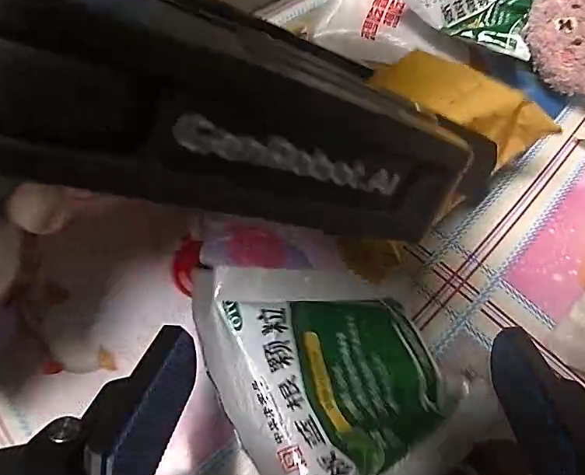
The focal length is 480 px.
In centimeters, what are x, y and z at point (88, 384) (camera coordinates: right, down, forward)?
(-6.5, 4.7, 13.8)

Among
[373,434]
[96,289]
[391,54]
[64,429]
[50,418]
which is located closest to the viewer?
[64,429]

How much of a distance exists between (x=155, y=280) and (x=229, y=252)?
0.086 feet

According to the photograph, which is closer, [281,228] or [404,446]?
[404,446]

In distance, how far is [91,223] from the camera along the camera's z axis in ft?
0.55

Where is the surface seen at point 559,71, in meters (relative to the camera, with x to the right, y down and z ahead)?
(0.107, -0.066, 0.163)

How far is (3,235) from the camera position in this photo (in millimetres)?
91

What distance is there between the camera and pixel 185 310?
0.487 ft

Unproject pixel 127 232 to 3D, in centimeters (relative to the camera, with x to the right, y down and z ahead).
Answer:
(-5.9, -0.1, 16.4)

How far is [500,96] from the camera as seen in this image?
131 mm

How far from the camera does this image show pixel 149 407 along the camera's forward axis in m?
0.09

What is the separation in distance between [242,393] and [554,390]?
69mm

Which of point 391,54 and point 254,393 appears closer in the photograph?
point 254,393

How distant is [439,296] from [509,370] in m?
0.05

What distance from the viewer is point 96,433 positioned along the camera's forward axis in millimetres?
76

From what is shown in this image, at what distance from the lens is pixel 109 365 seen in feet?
0.46

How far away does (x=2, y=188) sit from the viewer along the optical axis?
0.08 meters

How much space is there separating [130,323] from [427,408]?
94 millimetres

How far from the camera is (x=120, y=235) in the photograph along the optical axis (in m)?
0.16

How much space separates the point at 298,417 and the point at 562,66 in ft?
0.53

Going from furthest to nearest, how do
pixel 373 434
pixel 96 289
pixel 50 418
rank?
pixel 96 289, pixel 50 418, pixel 373 434

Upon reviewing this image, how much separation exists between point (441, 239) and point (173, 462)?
0.359 ft

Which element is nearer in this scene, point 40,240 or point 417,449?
point 417,449
